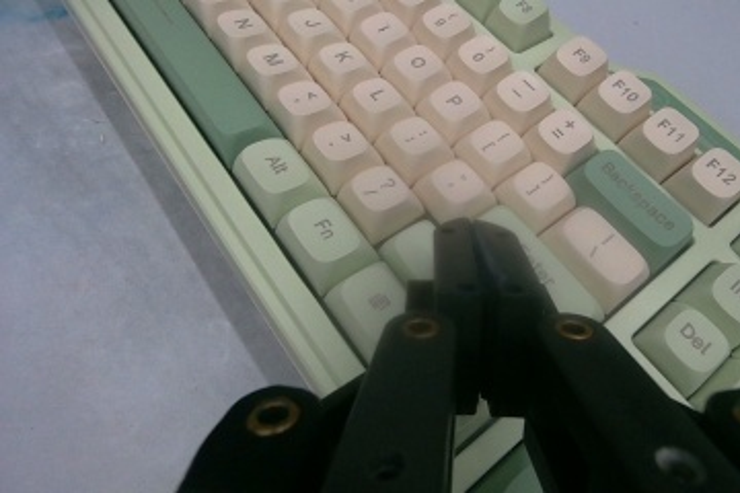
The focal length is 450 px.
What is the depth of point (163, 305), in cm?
12.3
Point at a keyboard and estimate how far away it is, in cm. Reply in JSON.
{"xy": [354, 120], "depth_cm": 13.3}
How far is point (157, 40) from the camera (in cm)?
13.4
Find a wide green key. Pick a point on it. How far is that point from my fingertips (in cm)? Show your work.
Where the fingertips would meet: pixel (470, 272), depth ~ 11.2 cm
Wide green key: pixel (615, 190), depth ~ 12.5 cm
Ahead = object depth - fingertip depth = 12.5 - 11.2 = 1.3 cm
Right of the fingertips ~ 4.2 cm
Down from the fingertips ~ -2.2 cm
Straight-line distance = sqrt(ahead**2 + right**2 + down**2) = sqrt(1.3**2 + 4.2**2 + (-2.2)**2) = 4.9 cm
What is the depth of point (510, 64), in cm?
14.4
